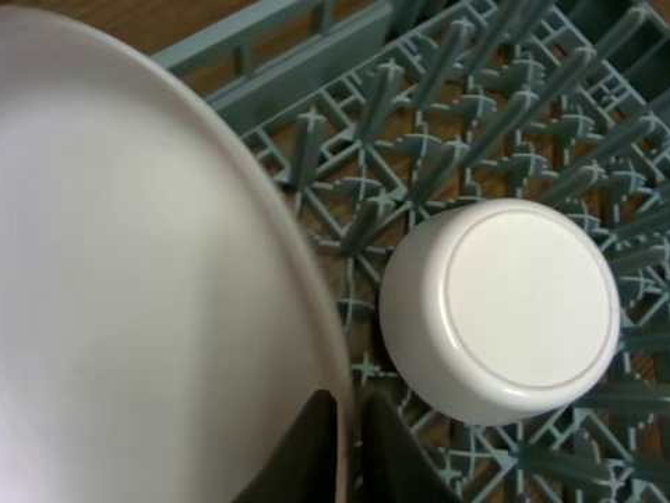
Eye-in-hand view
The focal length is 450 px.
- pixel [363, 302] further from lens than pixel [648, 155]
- no
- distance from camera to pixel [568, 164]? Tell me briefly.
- The depth at pixel [568, 164] is 31.7 cm.
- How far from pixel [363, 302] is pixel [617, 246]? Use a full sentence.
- In the real scene, pixel [617, 246] and pixel [363, 302] are separated by 18.4 cm, point to point.
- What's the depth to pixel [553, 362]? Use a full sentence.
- The estimated depth of pixel [553, 362] from the camera is 19.9 cm.
